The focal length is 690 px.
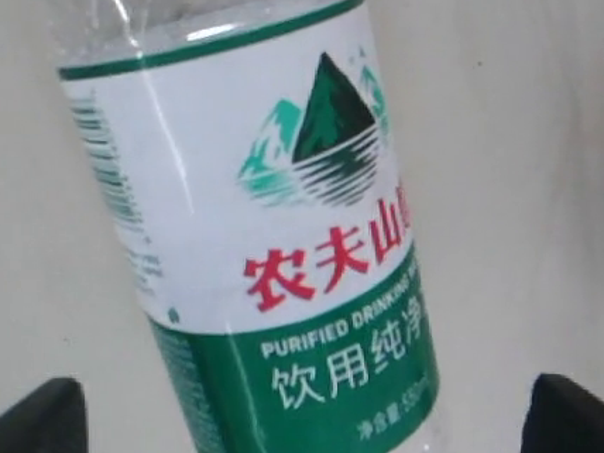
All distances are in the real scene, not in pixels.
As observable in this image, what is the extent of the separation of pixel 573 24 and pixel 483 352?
0.099 metres

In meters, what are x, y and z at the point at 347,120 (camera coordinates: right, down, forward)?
(0.008, -0.019, 0.127)

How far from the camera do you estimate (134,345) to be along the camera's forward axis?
0.658 ft

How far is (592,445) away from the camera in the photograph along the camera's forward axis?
3.74 inches

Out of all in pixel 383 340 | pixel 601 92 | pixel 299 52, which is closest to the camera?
pixel 299 52

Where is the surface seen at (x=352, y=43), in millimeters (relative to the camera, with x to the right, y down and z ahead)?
(9, -33, 127)

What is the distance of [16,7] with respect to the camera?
0.548ft

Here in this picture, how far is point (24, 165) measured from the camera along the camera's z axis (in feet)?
0.589

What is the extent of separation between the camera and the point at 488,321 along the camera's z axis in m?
0.214

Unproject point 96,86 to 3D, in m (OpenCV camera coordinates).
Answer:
(-0.035, -0.024, 0.121)

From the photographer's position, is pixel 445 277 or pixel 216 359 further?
pixel 445 277

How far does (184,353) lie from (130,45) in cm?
6.2

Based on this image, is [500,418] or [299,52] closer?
[299,52]

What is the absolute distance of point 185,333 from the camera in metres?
0.139

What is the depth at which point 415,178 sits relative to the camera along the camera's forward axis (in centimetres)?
19.5

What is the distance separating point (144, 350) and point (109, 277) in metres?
0.025

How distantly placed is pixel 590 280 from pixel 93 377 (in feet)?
0.499

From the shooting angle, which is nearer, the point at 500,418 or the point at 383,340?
the point at 383,340

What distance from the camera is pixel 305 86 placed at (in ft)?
0.394

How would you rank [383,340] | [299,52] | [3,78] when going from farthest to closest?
[3,78] → [383,340] → [299,52]

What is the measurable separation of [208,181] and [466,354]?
127 millimetres

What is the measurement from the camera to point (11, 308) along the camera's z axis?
19.2 cm
